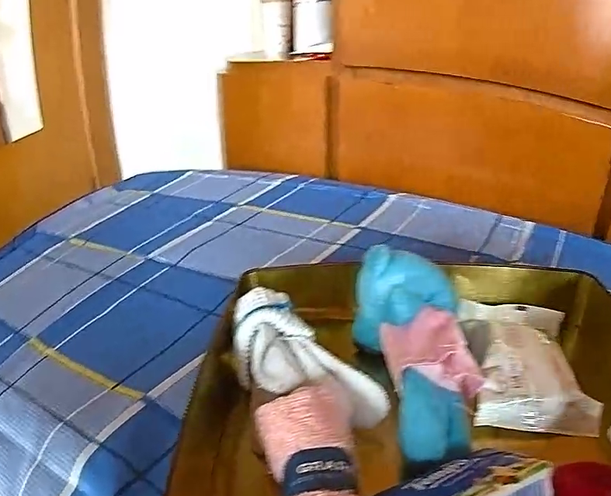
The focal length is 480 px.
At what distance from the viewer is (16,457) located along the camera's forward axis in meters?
0.263

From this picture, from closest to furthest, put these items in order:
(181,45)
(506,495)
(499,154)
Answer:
(506,495) < (499,154) < (181,45)

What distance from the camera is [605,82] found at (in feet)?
1.461

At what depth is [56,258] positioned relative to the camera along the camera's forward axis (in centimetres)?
53.4

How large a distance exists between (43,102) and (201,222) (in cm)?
131.9

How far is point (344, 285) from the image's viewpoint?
356 mm

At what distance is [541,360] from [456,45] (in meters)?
0.417

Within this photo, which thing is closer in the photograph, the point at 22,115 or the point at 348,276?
the point at 348,276

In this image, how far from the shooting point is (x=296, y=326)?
0.958 feet

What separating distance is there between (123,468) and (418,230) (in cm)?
38.3

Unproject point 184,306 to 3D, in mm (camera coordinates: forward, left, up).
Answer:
(404, 105, -47)

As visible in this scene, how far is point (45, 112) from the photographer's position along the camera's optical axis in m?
1.489

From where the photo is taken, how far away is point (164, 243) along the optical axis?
20.85 inches

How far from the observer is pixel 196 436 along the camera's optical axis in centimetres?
22.2

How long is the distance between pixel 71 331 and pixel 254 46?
40.41 inches

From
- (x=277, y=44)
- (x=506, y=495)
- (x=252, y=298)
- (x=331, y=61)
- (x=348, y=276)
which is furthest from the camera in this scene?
(x=277, y=44)

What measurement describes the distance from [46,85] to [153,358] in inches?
61.28

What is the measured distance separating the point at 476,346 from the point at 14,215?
1635mm

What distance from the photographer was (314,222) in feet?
1.787

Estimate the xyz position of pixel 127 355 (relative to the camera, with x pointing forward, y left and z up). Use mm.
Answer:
(346, 139, -75)

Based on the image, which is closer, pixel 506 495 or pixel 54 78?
pixel 506 495

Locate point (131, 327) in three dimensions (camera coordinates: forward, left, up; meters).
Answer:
(0.381, 0.147, -0.059)

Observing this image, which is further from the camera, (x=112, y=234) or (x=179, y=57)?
(x=179, y=57)
